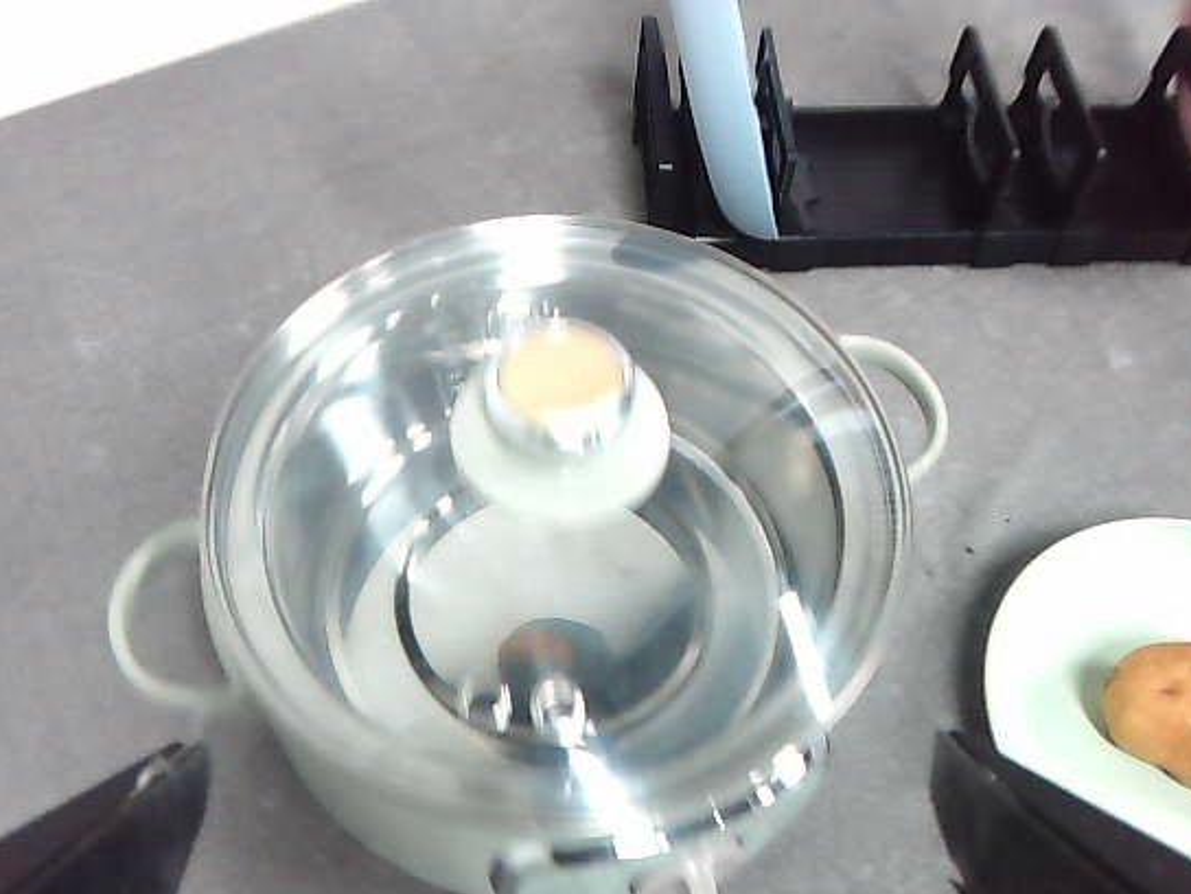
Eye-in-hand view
How wide is the lid, so I know how far to open the claw?
Answer: 23.9 centimeters
If I drew a straight line from the lid at (557, 494) to the orange-brown oval potato at (1178, 700), how long would it be?
Answer: 28.7 centimeters
What distance is the lid from the camera at?
Answer: 31.2 centimeters
